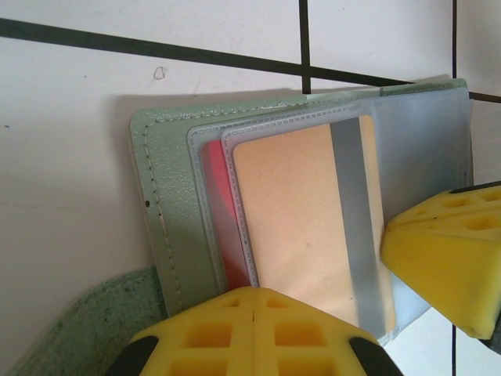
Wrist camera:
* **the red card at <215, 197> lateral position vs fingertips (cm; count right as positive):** -1.1
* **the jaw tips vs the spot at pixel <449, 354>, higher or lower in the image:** higher
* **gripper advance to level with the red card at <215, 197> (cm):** 0.7
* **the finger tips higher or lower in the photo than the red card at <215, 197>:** lower
